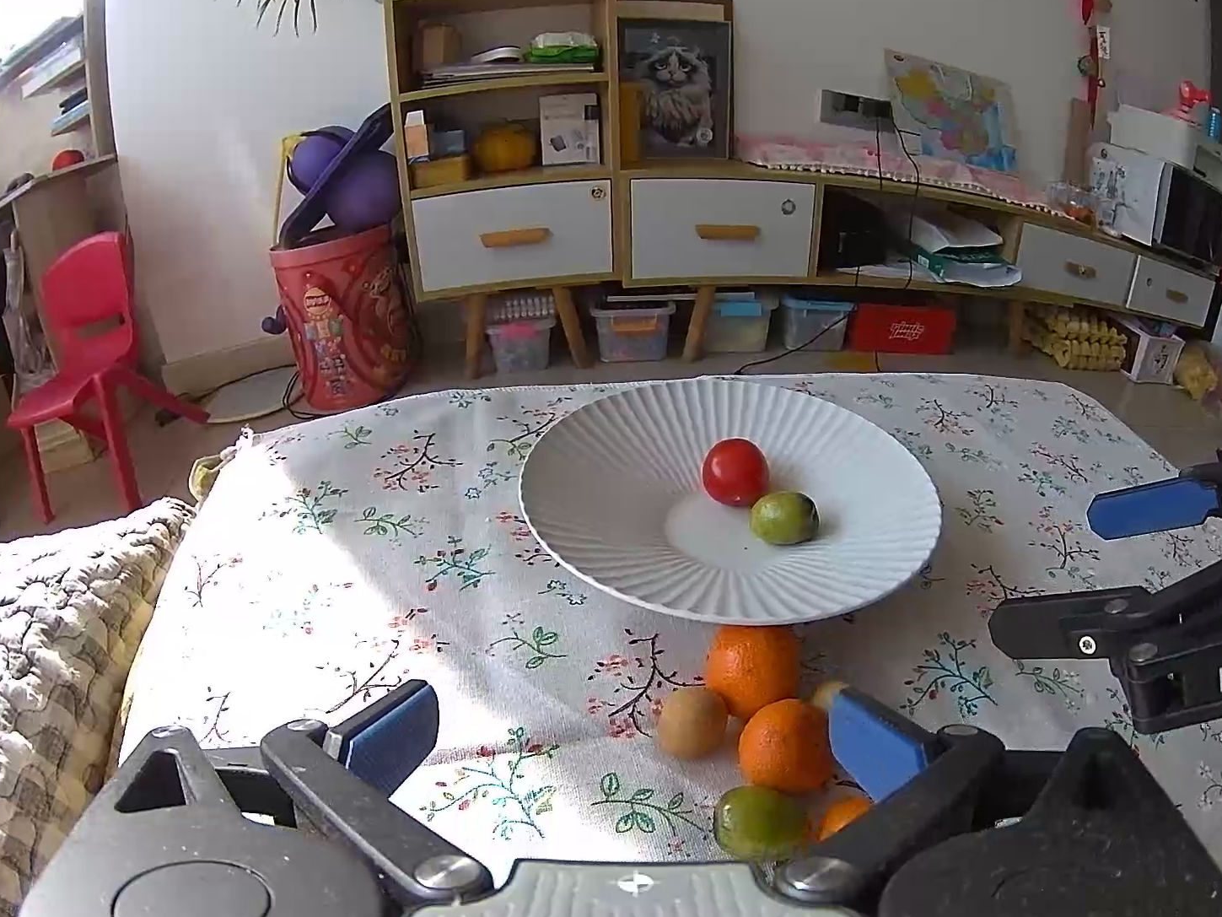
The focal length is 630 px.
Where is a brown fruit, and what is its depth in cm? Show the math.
Location: (692, 721)
Endpoints: (657, 723), (727, 723)
Apparent size = 727 - 657 = 70 px
Actual size ≈ 2.6 cm
Distance from the camera = focal length × actual size / apparent size = 630 × 2.6 / 70 = 23.4 cm
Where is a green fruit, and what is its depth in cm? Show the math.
Location: (785, 517)
Endpoints: (750, 518), (818, 518)
Apparent size = 818 - 750 = 68 px
Actual size ≈ 3.4 cm
Distance from the camera = focal length × actual size / apparent size = 630 × 3.4 / 68 = 31.5 cm
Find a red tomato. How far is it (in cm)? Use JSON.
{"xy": [734, 471], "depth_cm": 32.8}
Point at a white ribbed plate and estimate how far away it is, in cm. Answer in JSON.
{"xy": [604, 509], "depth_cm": 31.8}
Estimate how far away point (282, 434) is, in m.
0.394
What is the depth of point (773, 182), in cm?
101.2
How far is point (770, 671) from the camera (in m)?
0.228
